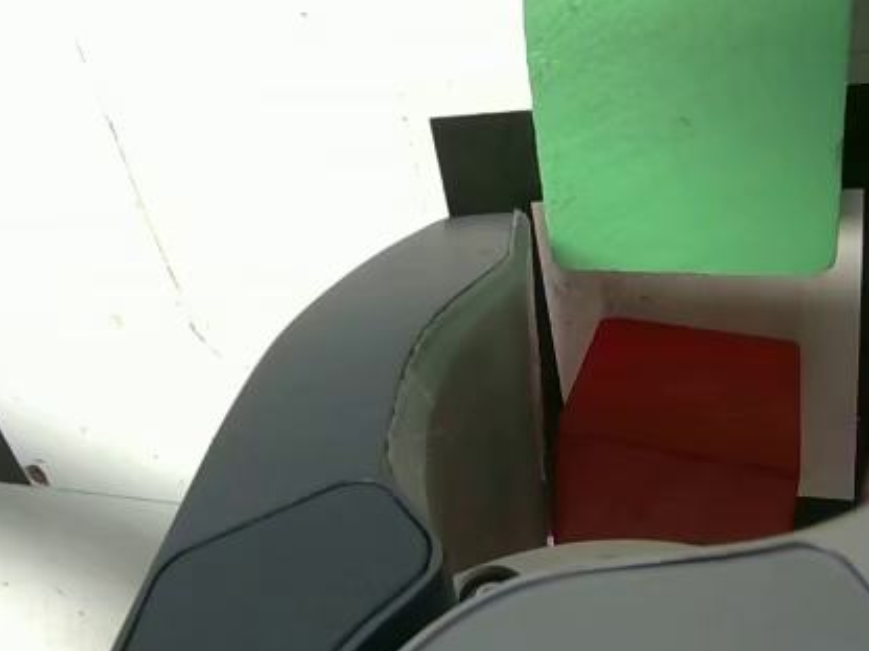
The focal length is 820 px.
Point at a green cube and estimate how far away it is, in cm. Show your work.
Pixel: (686, 88)
Endpoints: (535, 118), (842, 118)
Size in the image = 842 − 535 = 307 px
True size ≈ 4.0 cm
Depth = focal length × true size ÷ size in the image = 820 × 4.0 ÷ 307 = 10.7 cm
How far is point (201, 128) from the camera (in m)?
0.178
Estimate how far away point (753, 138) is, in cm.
10.5
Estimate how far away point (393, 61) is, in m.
0.157
